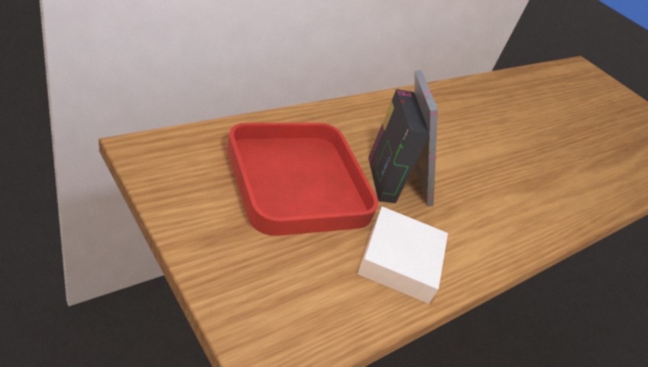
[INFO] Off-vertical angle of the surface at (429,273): 90 deg
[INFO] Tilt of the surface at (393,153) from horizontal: 90 deg
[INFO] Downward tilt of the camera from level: 40 deg
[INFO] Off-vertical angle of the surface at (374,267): 1 deg
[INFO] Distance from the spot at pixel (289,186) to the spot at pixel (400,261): 8.8 inches
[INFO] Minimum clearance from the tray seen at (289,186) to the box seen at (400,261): 0.2 inches
